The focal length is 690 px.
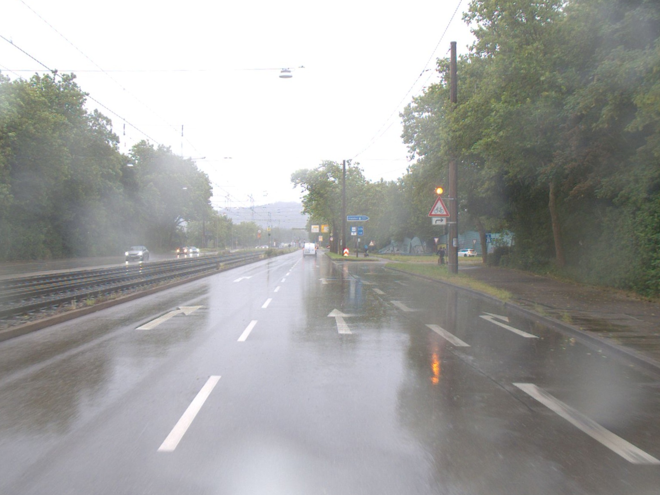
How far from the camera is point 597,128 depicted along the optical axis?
2567cm

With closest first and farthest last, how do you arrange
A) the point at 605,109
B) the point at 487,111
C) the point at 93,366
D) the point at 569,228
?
the point at 93,366
the point at 605,109
the point at 487,111
the point at 569,228

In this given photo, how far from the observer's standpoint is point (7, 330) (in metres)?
11.3

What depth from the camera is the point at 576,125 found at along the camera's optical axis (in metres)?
26.5

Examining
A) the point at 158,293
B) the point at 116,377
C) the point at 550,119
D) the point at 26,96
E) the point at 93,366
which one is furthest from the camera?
the point at 26,96

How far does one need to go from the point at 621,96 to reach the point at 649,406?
19.0 m

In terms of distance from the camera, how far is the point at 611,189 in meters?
22.9

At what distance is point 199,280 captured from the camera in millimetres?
28345

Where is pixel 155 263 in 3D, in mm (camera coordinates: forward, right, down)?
(50762, -12899, 1114)

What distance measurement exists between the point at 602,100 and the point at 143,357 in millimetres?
21075

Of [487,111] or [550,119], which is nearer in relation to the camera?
[550,119]

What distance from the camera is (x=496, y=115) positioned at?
3268 cm

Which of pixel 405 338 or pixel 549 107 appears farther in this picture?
pixel 405 338

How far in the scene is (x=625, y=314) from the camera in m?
15.6

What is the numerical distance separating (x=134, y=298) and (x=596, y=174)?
16.7 m

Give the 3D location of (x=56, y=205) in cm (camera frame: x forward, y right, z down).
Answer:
(6880, -2734, -405)

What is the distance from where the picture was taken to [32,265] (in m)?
55.5

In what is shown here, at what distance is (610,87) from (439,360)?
1718 centimetres

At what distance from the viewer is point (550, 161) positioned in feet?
92.2

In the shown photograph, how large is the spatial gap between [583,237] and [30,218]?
50698mm

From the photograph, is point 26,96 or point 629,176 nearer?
point 629,176

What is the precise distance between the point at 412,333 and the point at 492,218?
26612 millimetres

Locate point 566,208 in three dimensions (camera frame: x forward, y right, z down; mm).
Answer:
(31712, 10813, -1717)
